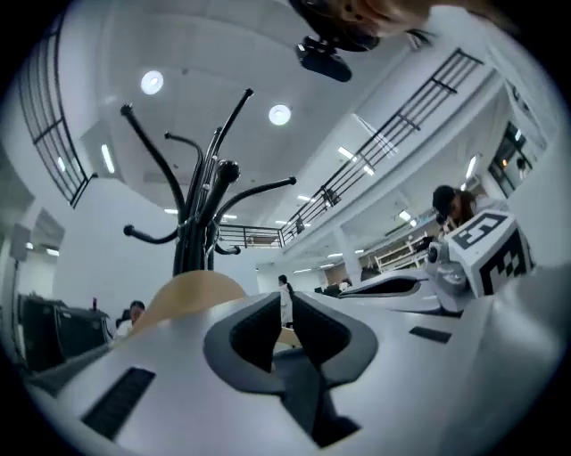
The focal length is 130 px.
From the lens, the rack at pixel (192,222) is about 17.1 centimeters away.
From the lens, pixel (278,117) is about 293.4 centimeters away.
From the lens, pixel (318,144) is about 426.9 centimeters away.
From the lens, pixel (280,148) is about 427.9 centimeters away.
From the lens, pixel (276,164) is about 483.8 centimeters away.
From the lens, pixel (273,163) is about 479.3 centimeters away.
